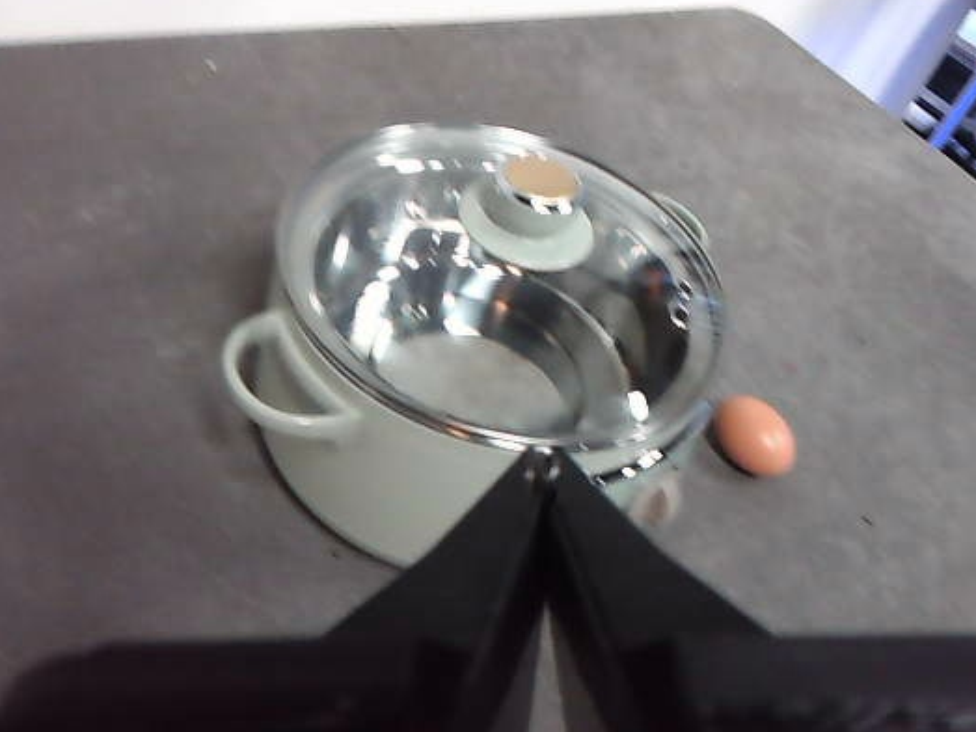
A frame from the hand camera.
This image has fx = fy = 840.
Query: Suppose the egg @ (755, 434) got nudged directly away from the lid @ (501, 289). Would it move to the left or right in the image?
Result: right
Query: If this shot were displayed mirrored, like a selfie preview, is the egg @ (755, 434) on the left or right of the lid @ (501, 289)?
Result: left
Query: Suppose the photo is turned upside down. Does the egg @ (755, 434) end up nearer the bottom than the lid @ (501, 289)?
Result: no
